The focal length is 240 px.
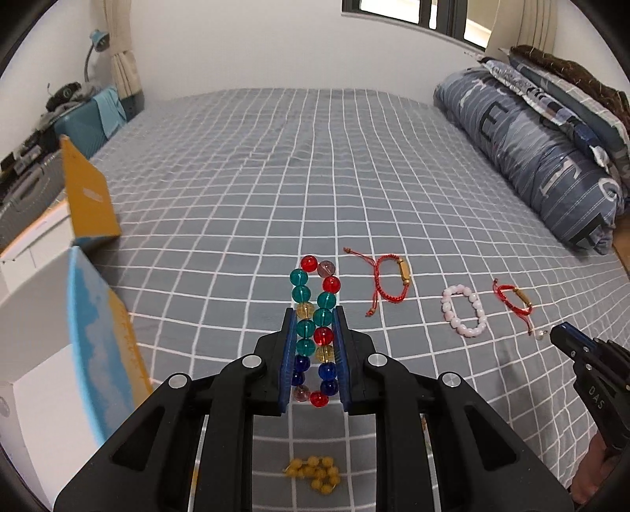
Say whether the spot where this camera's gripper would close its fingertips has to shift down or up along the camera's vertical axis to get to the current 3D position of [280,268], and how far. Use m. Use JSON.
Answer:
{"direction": "up", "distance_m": 0.023}

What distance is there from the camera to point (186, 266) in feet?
0.95

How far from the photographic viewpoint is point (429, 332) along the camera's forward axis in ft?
0.79

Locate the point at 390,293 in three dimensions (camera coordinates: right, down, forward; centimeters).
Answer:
(9.2, 4.1, 27.7)

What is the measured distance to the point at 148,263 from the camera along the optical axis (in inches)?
11.31

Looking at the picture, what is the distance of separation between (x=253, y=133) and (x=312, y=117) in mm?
215

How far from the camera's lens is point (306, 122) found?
0.68 meters

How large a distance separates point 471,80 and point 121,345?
120.7 centimetres

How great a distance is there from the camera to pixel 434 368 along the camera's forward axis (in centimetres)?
21.3

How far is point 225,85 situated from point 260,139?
55.5 cm

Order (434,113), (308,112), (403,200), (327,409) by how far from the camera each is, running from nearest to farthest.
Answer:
1. (327,409)
2. (403,200)
3. (308,112)
4. (434,113)

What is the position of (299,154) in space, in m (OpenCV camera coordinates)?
(-0.032, -0.245, 0.533)

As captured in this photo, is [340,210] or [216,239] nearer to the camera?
[216,239]

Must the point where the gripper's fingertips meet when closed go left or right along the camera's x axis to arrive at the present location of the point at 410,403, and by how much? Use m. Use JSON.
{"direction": "right", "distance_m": 0.027}

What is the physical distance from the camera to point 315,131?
25.16 inches

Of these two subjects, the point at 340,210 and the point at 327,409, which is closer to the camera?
the point at 327,409

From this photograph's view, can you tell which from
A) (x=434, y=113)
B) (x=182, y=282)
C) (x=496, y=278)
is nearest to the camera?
(x=182, y=282)

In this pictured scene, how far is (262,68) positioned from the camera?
77.8 centimetres

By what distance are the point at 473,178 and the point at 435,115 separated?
45.9cm

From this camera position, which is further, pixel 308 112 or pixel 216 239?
pixel 308 112

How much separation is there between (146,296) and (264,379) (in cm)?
26.6

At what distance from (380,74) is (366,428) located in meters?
1.15

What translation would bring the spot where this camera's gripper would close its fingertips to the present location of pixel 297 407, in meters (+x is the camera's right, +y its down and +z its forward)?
(-0.014, 0.099, 0.058)

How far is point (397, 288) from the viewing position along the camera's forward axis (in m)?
0.28

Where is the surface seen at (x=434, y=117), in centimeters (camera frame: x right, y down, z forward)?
(49.6, -57.7, 77.6)

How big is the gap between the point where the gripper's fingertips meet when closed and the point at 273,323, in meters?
0.13

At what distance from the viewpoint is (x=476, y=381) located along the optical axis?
19.8cm
